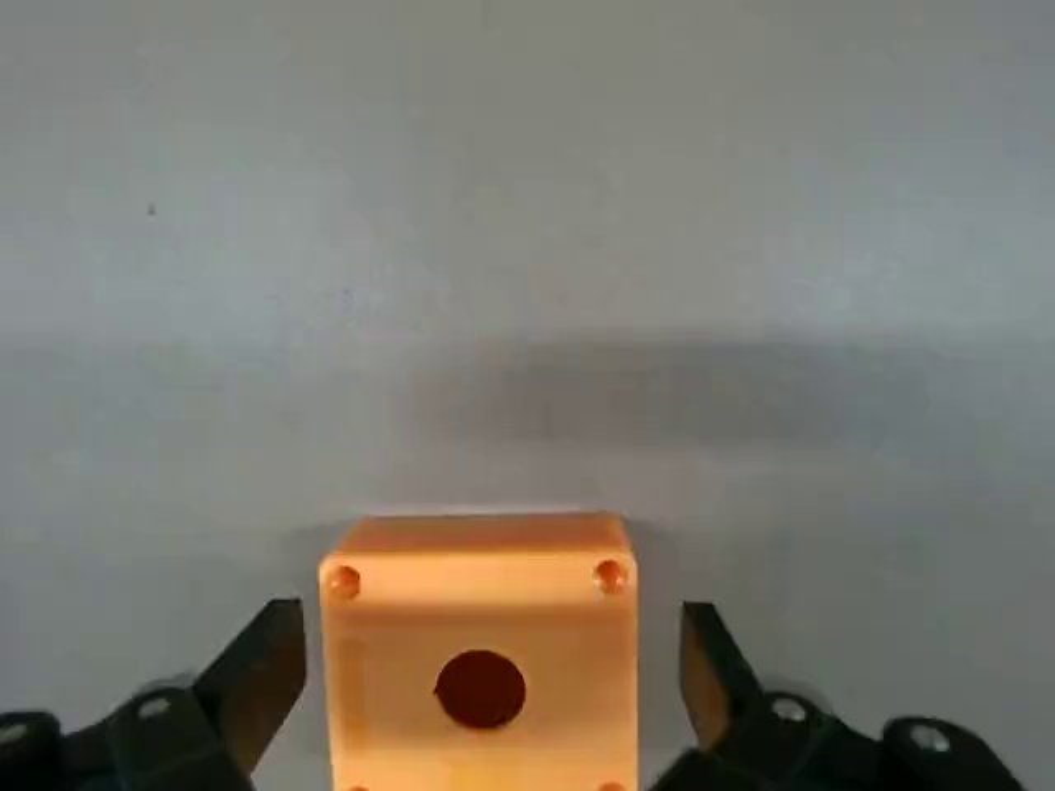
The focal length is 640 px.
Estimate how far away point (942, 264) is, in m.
0.180
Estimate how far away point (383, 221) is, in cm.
17.5
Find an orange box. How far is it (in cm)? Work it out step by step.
Pixel: (478, 651)
Edge pixels: (325, 652), (635, 652)
Span in pixels = 635 - 325 = 310 px
Physical span: about 7.6 cm
Distance from the camera = focal length * physical span / span in pixels = 640 * 7.6 / 310 = 15.7 cm
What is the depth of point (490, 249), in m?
0.177
